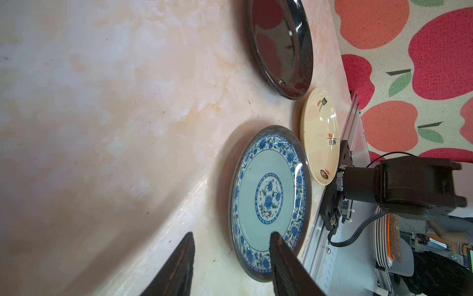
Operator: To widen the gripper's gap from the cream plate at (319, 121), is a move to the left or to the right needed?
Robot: left
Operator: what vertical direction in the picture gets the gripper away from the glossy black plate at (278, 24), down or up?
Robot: down
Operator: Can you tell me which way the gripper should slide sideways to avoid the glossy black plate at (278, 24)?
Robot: left
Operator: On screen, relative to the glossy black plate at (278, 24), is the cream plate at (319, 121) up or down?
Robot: down
